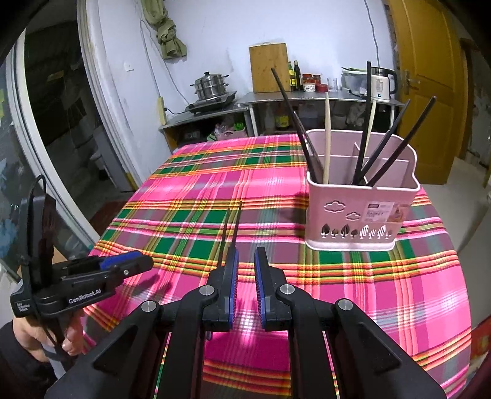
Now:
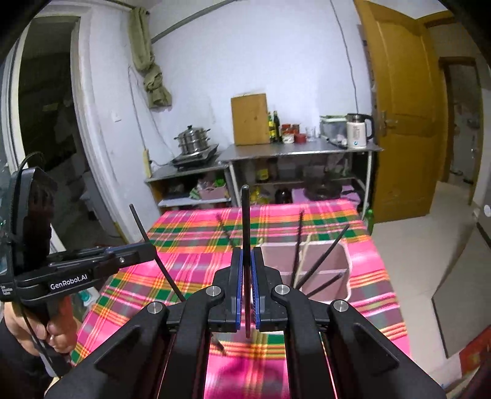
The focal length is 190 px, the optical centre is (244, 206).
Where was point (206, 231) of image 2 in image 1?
[232, 154]
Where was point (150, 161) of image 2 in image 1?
[165, 109]
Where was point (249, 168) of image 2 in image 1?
[268, 115]
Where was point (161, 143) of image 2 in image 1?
[176, 92]
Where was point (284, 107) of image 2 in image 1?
[304, 59]
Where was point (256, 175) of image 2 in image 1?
[275, 122]
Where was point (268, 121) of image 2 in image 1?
[288, 69]
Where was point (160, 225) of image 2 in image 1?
[179, 154]
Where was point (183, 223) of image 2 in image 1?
[205, 150]
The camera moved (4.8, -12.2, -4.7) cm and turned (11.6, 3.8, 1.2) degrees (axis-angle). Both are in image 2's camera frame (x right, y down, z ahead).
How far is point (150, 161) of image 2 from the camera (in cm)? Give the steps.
Match in image 1: (165, 109)
Lens distortion: too large to triangulate
Depth ≈ 142.9 cm
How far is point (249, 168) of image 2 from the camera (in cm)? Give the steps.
Match in image 1: (268, 115)
Lens distortion: too large to triangulate
Depth ≈ 159.8 cm
